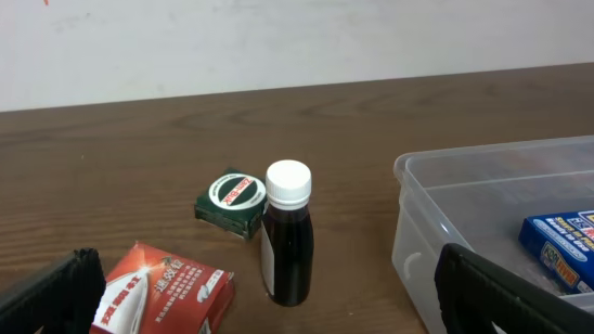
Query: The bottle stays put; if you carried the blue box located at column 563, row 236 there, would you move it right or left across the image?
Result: Left
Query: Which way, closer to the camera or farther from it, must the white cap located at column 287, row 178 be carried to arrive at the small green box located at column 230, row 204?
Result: Farther
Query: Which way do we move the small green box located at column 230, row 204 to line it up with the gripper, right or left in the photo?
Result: Right
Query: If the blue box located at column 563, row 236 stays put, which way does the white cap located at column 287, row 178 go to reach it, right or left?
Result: Right
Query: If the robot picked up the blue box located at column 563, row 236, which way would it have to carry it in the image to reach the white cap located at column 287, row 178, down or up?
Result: Up
